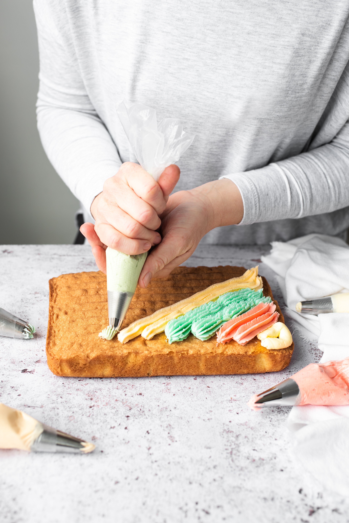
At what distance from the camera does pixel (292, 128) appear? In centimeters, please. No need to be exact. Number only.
80

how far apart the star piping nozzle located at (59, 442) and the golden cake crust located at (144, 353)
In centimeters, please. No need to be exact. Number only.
14

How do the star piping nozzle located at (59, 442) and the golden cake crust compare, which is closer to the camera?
star piping nozzle

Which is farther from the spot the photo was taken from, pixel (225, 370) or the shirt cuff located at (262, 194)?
shirt cuff located at (262, 194)

